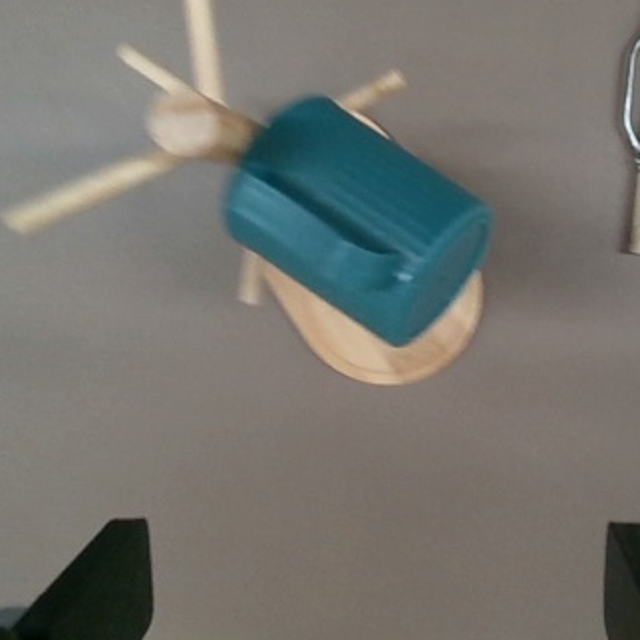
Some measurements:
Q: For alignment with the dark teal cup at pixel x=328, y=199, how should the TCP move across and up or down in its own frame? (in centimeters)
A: You'd move 2.9 cm to the left and 8.0 cm up.
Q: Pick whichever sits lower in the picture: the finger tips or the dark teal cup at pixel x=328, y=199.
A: The finger tips are lower in the picture.
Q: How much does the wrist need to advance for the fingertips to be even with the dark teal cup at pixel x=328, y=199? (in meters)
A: I'd say 0.154 m.
